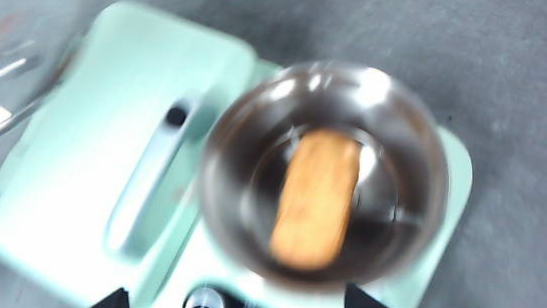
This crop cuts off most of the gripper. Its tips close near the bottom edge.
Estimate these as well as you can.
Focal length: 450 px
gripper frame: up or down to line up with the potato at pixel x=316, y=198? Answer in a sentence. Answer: To aim directly at the potato at pixel x=316, y=198, the end effector must shift, in its own frame, down.
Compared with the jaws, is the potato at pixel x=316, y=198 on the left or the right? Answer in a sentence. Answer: For alignment with the potato at pixel x=316, y=198, the direction of travel is right.
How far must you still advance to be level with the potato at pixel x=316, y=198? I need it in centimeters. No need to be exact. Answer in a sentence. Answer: The forward distance from the fingertips along the approach axis to the potato at pixel x=316, y=198 is 15 cm.
